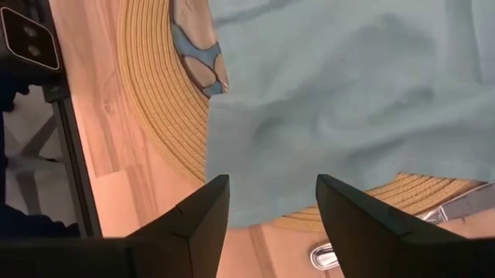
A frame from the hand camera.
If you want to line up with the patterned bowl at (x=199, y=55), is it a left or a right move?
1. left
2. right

1

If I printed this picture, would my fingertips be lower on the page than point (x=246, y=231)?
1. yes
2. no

2

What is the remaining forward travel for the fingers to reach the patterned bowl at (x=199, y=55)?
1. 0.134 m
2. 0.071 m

1

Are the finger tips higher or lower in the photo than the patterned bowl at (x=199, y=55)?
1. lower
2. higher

1

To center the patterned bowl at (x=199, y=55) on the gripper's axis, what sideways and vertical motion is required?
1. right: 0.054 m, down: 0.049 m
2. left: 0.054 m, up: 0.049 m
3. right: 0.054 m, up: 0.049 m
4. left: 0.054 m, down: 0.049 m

2

